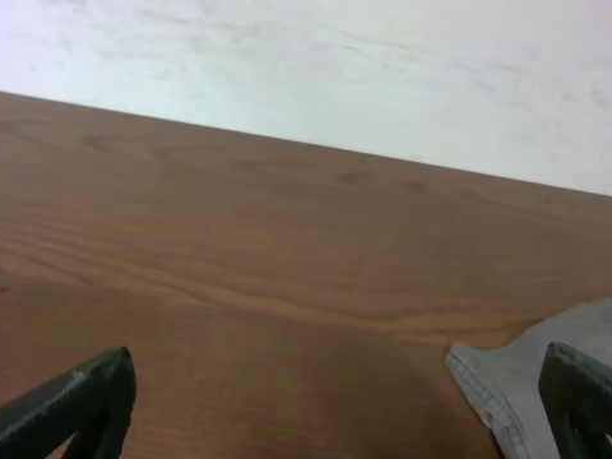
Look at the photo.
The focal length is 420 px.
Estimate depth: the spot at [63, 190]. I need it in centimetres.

The camera is 43.6 centimetres from the spot at [63, 190].

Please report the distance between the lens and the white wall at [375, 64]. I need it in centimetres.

It's about 53.0 centimetres away.

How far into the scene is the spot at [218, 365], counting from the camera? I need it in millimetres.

The camera is 285 millimetres from the spot at [218, 365].

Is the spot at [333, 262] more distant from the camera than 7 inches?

Yep

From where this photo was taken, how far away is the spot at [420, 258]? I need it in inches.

It's 16.0 inches away.

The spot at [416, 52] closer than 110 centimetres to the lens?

Yep

